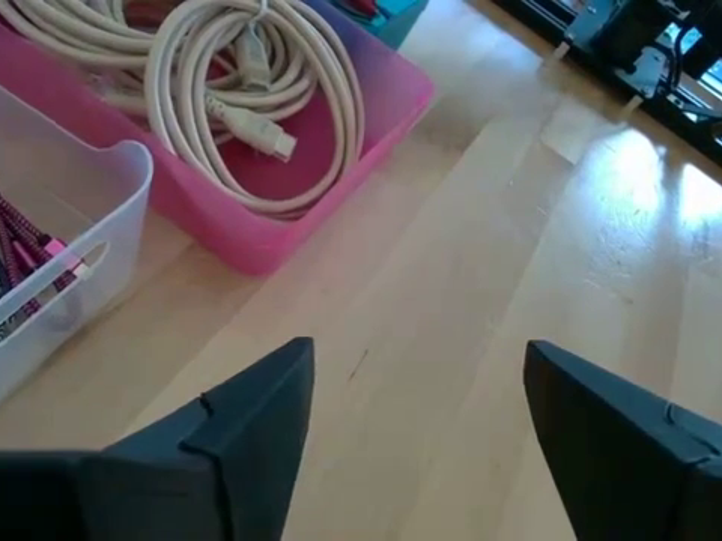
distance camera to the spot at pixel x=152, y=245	281 millimetres
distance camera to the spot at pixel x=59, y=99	260 millimetres
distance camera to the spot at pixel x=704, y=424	66 millimetres
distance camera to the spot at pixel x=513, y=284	359 millimetres
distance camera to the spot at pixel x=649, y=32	534 millimetres
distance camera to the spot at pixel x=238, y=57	293 millimetres
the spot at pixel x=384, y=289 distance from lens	319 millimetres
